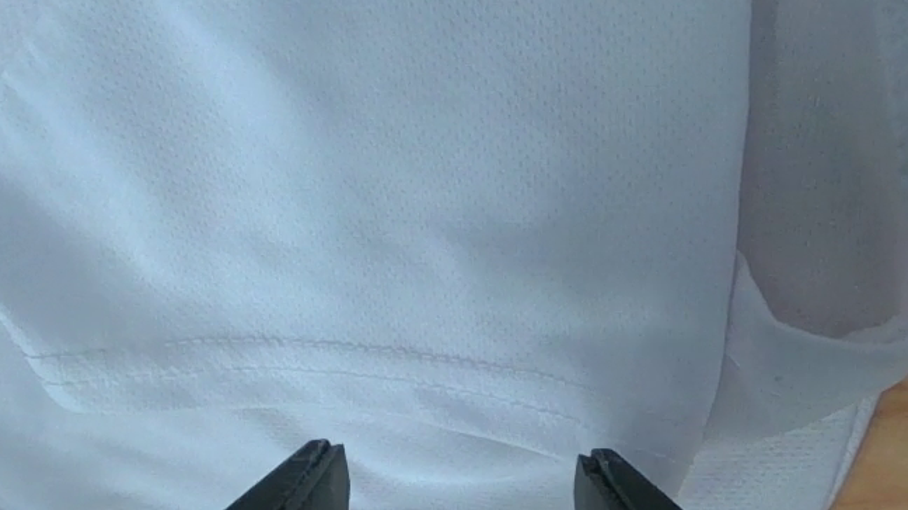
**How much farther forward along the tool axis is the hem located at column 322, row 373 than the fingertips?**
Roughly 1.5 inches ahead of the tips.

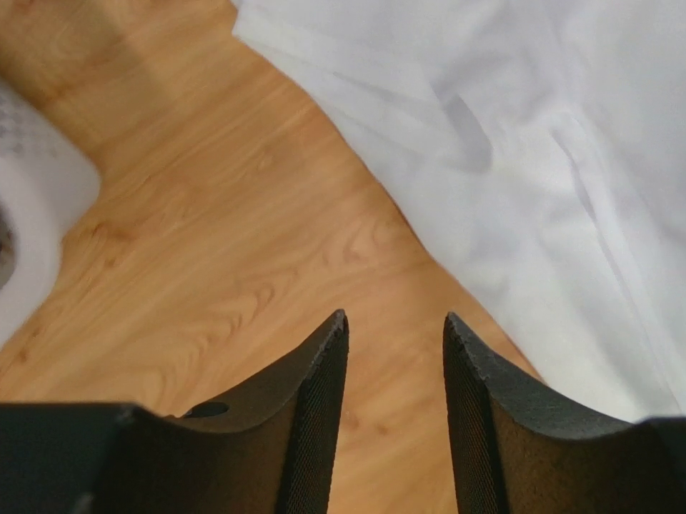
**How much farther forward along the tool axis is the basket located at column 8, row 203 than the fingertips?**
Roughly 1.3 inches ahead of the tips.

